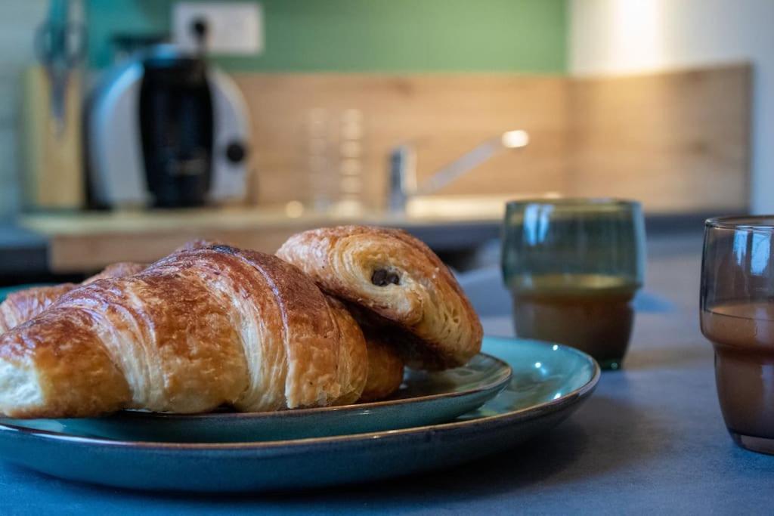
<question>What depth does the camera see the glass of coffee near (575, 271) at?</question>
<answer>Roughly 799 mm.</answer>
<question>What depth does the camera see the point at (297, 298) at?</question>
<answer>Roughly 596 mm.</answer>
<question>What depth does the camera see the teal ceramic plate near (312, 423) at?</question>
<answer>Roughly 579 mm.</answer>
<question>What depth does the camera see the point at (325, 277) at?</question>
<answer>Roughly 625 mm.</answer>
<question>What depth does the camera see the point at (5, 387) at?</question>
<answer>Roughly 558 mm.</answer>
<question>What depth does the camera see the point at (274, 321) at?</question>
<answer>Roughly 587 mm.</answer>
